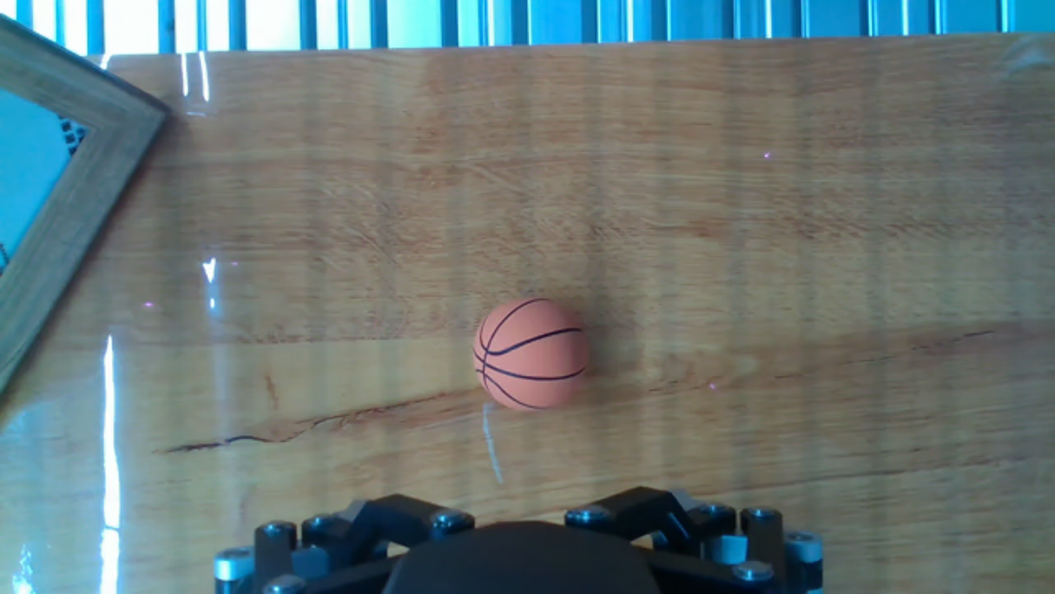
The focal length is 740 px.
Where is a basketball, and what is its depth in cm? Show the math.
Pixel: (531, 353)
Opposite edges: (473, 354), (587, 354)
Size in the image = 587 − 473 = 114 px
True size ≈ 5.8 cm
Distance from the camera = focal length × true size / size in the image = 740 × 5.8 / 114 = 37.6 cm
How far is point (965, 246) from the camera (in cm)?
42.8
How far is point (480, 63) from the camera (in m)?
0.424
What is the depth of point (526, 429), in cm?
42.3
